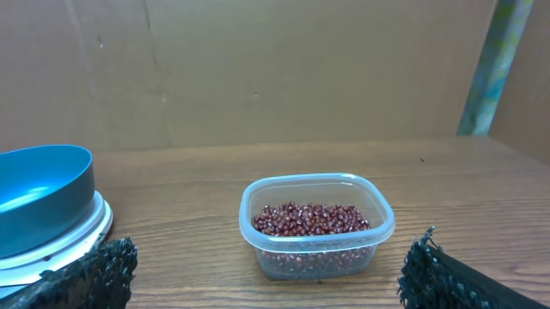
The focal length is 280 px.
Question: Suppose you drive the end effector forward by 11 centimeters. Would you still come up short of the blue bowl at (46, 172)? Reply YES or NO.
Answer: YES

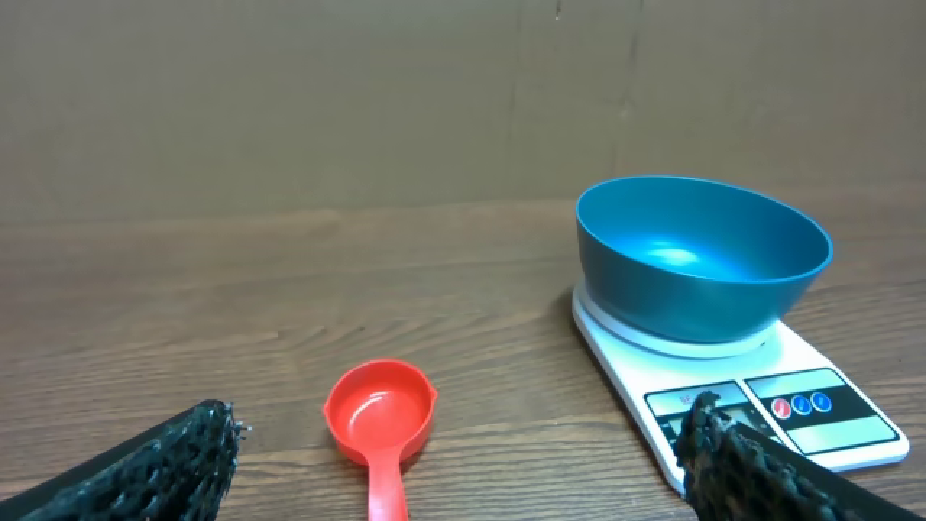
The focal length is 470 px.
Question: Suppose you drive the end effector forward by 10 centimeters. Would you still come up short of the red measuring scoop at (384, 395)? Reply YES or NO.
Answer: YES

